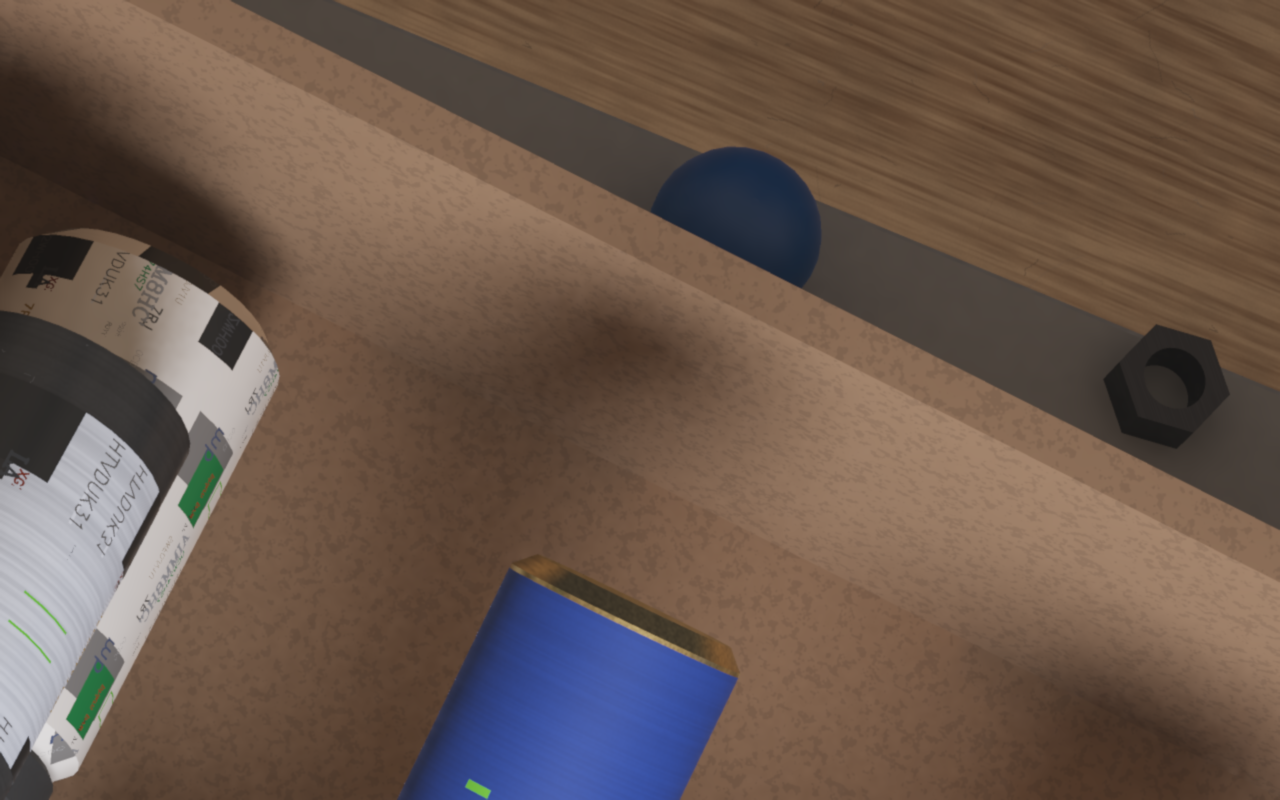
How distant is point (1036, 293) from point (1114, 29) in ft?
3.054

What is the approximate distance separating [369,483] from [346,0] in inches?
36.11

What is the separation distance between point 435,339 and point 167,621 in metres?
0.093

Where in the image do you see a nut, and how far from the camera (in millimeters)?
(1182, 362), 1093 millimeters

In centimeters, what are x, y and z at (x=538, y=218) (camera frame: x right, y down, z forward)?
(-2.2, -4.0, 95.1)

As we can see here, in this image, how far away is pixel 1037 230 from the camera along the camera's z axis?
1970 millimetres

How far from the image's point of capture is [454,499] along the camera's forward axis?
1.046 m

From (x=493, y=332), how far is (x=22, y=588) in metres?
0.172

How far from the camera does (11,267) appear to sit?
39.06 inches

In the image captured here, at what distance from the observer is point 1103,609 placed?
100.9cm

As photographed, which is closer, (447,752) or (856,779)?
(447,752)

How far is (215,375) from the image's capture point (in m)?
0.979

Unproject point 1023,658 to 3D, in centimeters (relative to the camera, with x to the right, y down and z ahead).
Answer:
(9.4, 6.3, 105.6)

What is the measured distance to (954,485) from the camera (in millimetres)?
983

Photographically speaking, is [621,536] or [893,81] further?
[893,81]

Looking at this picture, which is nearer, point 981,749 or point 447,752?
point 447,752

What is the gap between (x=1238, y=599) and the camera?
3.190 feet

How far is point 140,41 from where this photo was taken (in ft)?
3.142
